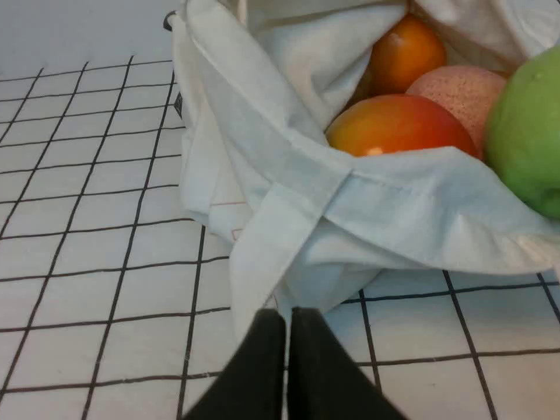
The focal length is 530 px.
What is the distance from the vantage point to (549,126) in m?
0.21

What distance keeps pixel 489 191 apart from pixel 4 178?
347 mm

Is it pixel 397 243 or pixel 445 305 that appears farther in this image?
pixel 445 305

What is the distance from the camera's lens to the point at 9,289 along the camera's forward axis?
0.32 meters

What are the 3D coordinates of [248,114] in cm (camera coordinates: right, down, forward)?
(-1.2, -3.8, 20.6)

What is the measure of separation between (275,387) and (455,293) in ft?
0.73

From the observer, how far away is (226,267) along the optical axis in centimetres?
31.4

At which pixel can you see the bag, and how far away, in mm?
(396, 199), 206 mm

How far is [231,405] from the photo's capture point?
0.253 ft

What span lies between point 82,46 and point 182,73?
340 millimetres

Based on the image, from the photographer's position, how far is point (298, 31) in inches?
10.55

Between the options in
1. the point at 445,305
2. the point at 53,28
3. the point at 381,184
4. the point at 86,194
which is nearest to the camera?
the point at 381,184

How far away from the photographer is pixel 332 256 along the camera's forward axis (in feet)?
0.72

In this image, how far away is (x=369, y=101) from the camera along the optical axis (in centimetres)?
24.0

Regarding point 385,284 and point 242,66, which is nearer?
point 242,66

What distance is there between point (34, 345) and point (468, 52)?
286 millimetres

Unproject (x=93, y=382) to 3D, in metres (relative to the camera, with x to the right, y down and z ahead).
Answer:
(-0.093, 0.087, 0.263)

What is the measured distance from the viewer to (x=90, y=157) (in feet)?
1.36
